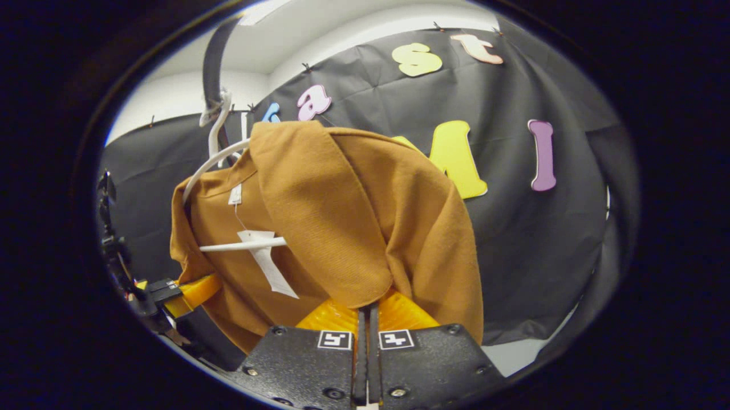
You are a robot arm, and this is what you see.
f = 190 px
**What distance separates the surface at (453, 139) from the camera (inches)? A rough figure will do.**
Around 21 in.

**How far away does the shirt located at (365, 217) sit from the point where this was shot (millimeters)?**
Around 115 mm.

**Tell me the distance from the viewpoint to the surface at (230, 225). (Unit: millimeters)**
Around 145 mm.

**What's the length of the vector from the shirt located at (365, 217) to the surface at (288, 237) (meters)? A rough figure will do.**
Around 0.05 m.

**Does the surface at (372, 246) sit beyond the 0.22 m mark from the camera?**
No.

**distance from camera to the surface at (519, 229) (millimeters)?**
Around 486 mm.

